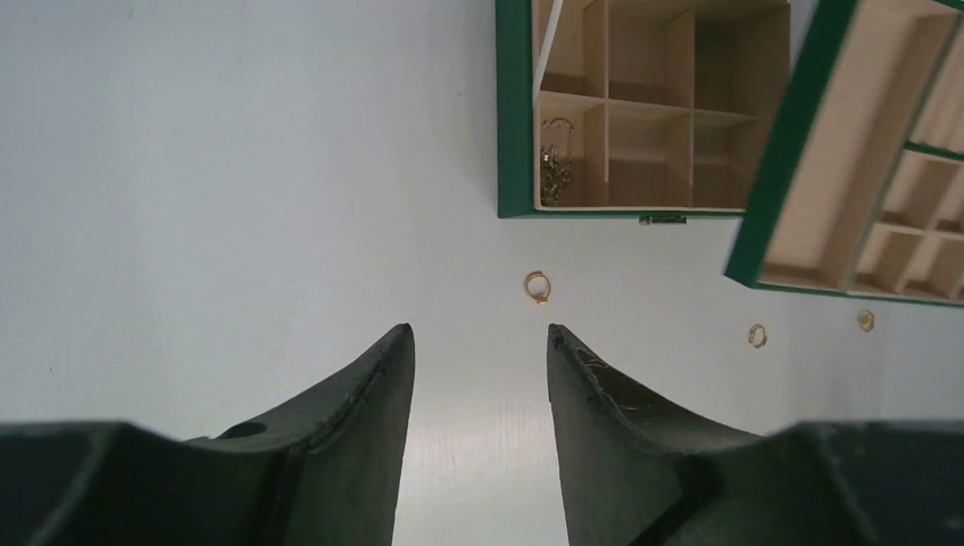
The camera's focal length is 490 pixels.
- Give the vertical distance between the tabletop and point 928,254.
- Its height is 6.3 inches.
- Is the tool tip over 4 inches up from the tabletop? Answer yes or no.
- Yes
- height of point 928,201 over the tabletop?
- Its height is 6.4 inches.
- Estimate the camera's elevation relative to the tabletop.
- The camera is at 13.9 inches.
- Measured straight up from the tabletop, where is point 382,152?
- Its height is 0.0 inches.
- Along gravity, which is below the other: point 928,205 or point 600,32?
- Point 600,32 is lower.
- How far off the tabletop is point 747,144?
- Its height is 1.0 inches.
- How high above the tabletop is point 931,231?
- It's 6.4 inches up.
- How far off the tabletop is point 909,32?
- Its height is 7.1 inches.
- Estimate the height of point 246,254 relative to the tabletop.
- Its height is 0.0 inches.
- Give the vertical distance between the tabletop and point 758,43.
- It's 1.4 inches up.
